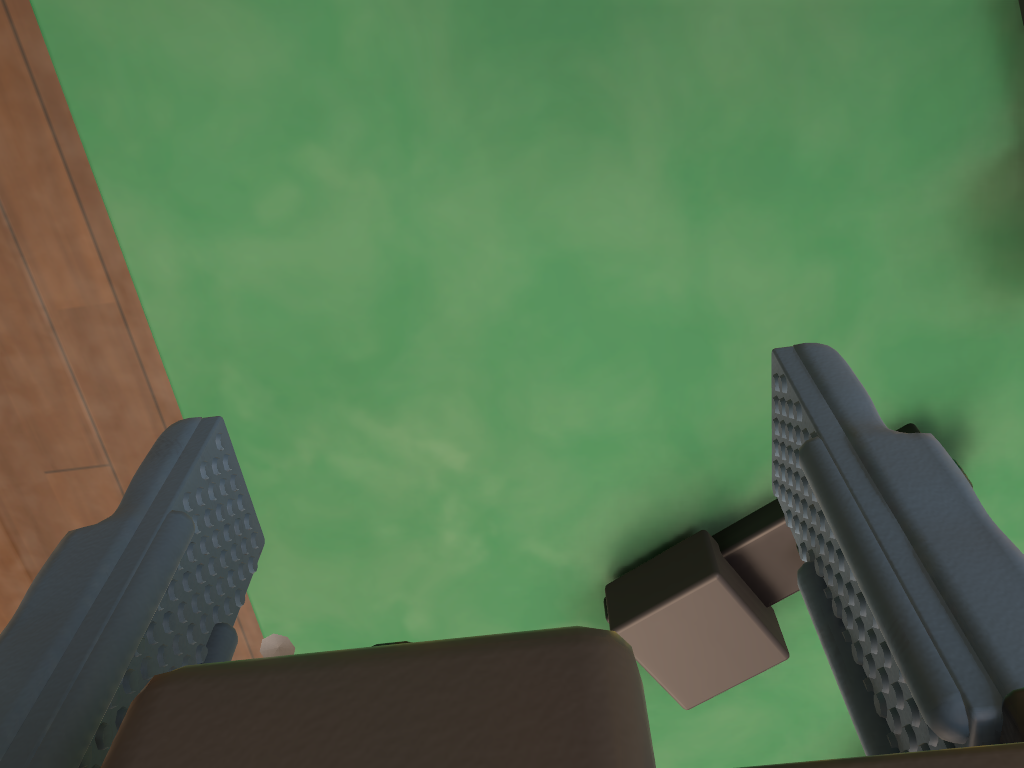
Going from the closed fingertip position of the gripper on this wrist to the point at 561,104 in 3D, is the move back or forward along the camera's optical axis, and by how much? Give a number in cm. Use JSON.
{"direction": "forward", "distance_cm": 10.2}

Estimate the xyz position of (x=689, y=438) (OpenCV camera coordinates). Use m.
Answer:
(0.062, 0.019, 0.314)

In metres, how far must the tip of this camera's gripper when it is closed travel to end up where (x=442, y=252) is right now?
0.136

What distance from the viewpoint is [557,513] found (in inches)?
12.99

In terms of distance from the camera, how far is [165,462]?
0.141 m

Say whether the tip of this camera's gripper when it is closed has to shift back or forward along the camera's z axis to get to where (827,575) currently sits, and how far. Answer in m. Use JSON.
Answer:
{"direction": "back", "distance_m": 0.032}

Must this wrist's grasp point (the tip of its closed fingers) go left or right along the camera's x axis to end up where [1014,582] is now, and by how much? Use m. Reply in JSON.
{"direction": "right", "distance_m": 0.054}

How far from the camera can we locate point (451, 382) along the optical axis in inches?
11.97

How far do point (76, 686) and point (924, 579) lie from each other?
0.095 m

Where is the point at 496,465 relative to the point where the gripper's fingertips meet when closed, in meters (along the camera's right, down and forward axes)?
(-0.004, 0.017, 0.162)

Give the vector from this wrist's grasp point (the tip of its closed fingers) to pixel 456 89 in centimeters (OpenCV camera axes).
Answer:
(-1.4, -9.5, 10.0)

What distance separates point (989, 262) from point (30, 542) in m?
1.287

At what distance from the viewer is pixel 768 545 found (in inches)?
12.61

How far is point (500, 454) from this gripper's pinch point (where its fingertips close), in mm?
161

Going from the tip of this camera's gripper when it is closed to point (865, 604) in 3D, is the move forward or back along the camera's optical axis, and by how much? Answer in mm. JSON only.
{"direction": "back", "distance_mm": 46}

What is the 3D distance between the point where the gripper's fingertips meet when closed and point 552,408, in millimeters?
152

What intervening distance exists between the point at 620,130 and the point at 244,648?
1250 millimetres

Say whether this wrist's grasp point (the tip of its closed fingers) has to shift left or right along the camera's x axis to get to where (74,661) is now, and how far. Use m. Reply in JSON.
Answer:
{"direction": "left", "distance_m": 0.049}

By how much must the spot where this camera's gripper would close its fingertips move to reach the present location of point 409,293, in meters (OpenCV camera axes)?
(-0.031, -0.040, 0.131)

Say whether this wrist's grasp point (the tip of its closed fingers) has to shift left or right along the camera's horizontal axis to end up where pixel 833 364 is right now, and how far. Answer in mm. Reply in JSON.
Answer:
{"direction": "right", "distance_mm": 51}
